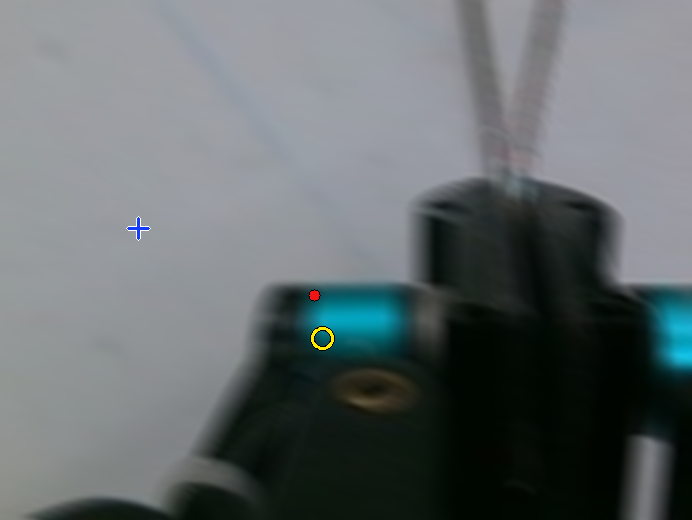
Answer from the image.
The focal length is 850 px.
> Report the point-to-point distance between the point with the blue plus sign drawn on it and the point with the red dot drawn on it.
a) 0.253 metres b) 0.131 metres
b) 0.131 metres
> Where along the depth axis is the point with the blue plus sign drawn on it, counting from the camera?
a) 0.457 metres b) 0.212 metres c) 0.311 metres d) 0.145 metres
b) 0.212 metres
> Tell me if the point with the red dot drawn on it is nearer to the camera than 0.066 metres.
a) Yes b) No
b) No
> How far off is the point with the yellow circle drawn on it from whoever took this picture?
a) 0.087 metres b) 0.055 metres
a) 0.087 metres
